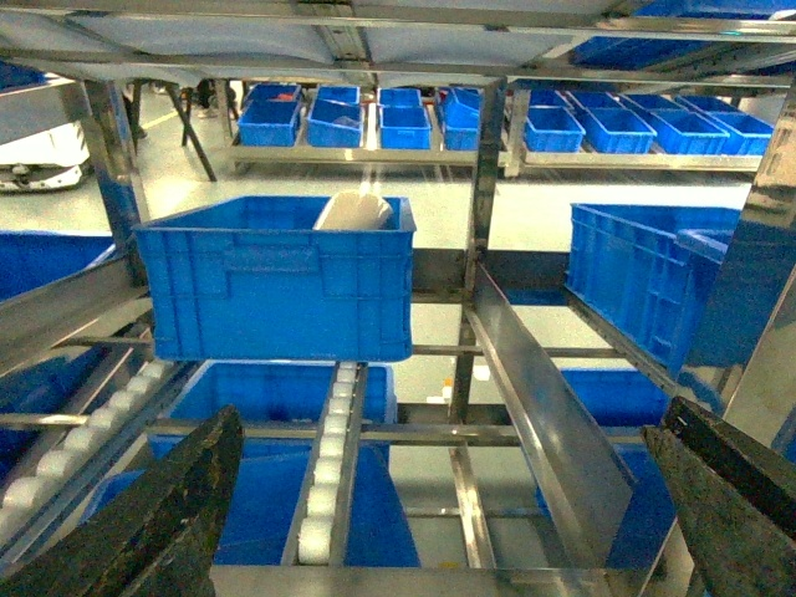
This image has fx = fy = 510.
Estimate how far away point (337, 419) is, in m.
0.518
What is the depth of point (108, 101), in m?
0.824
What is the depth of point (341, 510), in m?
0.401
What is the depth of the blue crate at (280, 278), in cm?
58.4
